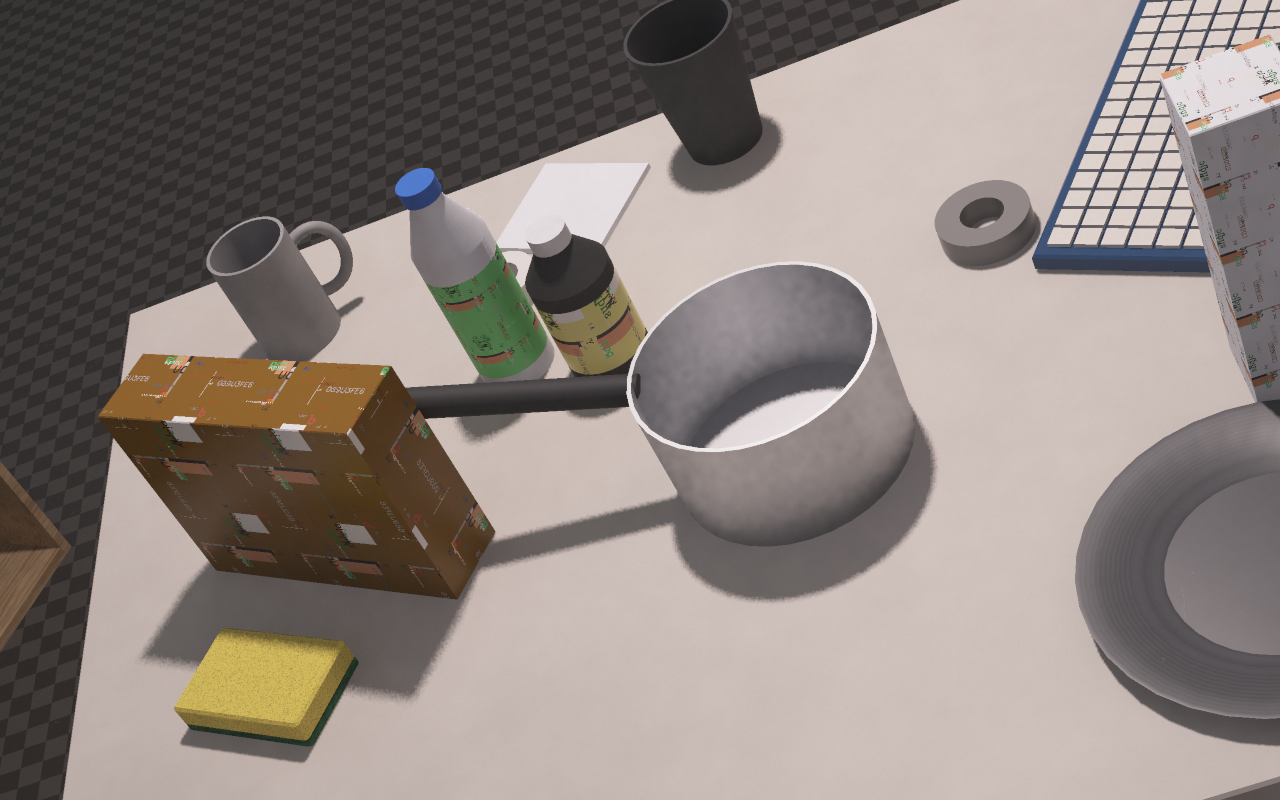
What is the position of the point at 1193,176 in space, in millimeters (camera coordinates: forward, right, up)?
(1203, 314, 127)

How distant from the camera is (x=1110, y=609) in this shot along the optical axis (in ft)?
3.993

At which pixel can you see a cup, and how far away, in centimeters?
(699, 80), 161.2 centimeters

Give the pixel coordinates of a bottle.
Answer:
(582,300)

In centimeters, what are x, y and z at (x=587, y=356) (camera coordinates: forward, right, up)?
(151.9, -3.8, 3.1)

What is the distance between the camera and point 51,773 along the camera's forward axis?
2.456 m

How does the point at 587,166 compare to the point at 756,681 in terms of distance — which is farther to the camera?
the point at 587,166

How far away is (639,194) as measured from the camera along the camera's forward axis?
1.692m

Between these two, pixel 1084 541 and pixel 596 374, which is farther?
pixel 596 374

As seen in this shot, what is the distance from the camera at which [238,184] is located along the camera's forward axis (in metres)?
3.226

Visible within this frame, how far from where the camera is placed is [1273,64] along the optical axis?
116.7 cm

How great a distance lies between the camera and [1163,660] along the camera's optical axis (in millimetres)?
1180

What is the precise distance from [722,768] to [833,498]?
192mm

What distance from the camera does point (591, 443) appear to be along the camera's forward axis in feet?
4.932

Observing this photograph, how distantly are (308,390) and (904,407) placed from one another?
388 millimetres

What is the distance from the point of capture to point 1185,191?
1433 mm

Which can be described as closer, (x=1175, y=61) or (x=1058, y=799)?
(x=1058, y=799)

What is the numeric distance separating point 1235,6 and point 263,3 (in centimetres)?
236.0

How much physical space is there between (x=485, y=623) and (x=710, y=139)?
1.499ft
